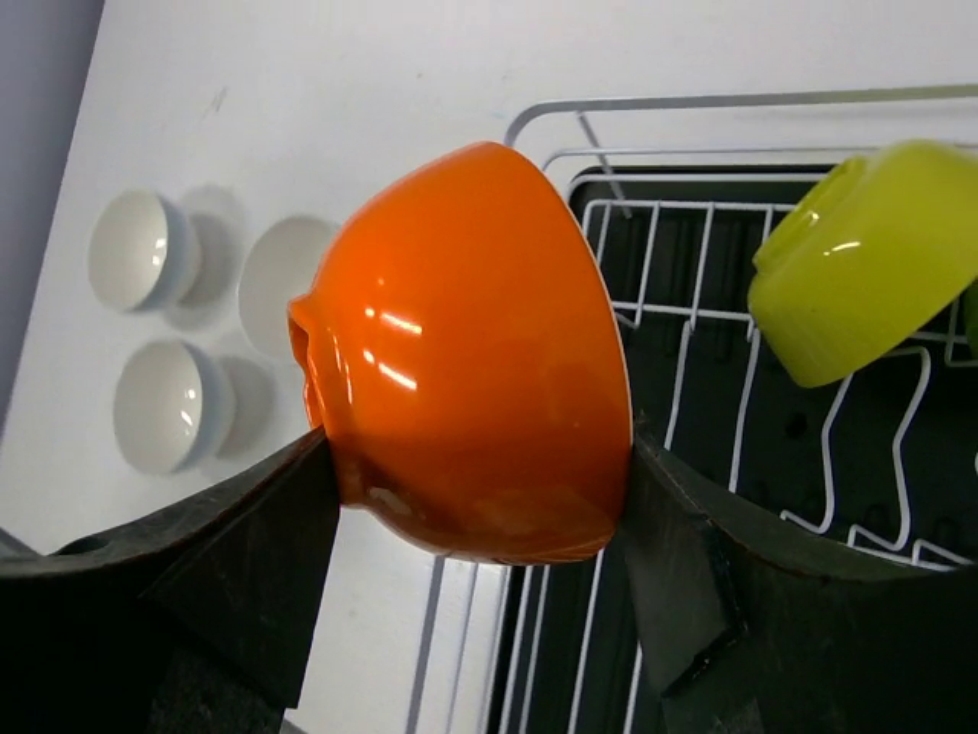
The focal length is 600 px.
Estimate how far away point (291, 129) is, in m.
0.560
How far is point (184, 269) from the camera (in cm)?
54.6
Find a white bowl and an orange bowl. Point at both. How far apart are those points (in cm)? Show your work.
White bowl: pixel (174, 396), depth ≈ 55.3 cm
Orange bowl: pixel (456, 344), depth ≈ 11.9 cm
Difference across the image ≈ 29.5 cm
Depth difference = 55.3 - 11.9 = 43.4 cm
Total distance = √(difference across the image² + depth difference²) = √(29.5² + 43.4²) = 52.5 cm
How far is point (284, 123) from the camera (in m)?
0.564
